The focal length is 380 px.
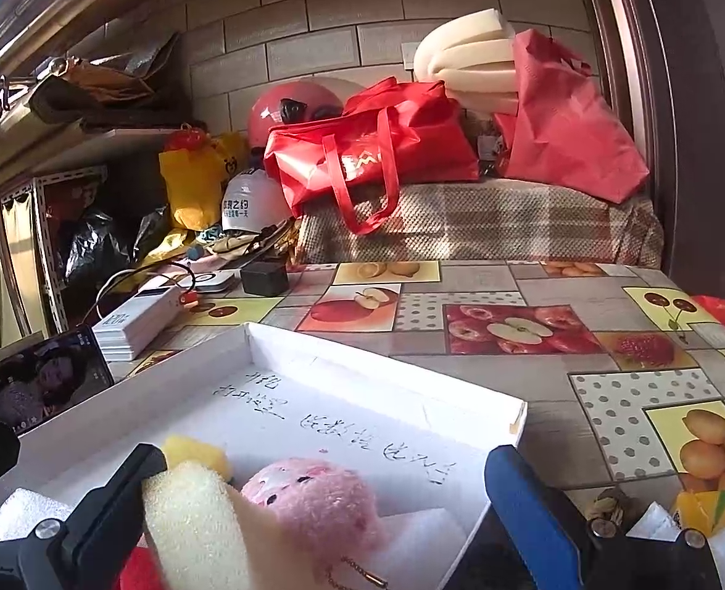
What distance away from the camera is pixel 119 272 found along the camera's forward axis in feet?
2.860

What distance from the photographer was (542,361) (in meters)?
0.312

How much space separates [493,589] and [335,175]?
2.211 feet

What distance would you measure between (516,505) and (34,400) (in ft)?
1.205

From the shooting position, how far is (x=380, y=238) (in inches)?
29.04

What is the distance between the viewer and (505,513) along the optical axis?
0.280ft

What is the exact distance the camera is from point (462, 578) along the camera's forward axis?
0.424 ft

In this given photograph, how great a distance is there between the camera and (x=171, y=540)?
0.215 ft

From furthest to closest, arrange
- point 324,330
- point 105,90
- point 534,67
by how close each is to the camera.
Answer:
point 105,90, point 534,67, point 324,330

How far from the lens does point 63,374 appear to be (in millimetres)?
263

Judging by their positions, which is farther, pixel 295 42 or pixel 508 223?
pixel 295 42

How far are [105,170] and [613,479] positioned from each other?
1.389 m

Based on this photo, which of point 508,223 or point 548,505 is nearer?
point 548,505

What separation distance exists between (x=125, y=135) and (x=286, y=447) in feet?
2.734

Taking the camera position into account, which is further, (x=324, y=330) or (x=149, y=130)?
(x=149, y=130)

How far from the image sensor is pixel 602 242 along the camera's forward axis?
59.3 cm

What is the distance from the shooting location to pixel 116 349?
36.8cm

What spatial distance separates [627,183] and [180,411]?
0.735 meters

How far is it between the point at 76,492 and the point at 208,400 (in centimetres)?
13.5

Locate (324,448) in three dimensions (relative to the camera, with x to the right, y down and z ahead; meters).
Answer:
(-0.024, 0.098, 0.230)

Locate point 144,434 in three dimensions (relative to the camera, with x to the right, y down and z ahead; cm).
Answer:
(-16.5, 10.3, 24.2)

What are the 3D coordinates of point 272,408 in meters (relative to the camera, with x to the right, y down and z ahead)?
(-0.068, 0.085, 0.273)

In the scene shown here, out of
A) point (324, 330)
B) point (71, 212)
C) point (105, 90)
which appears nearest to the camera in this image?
point (324, 330)
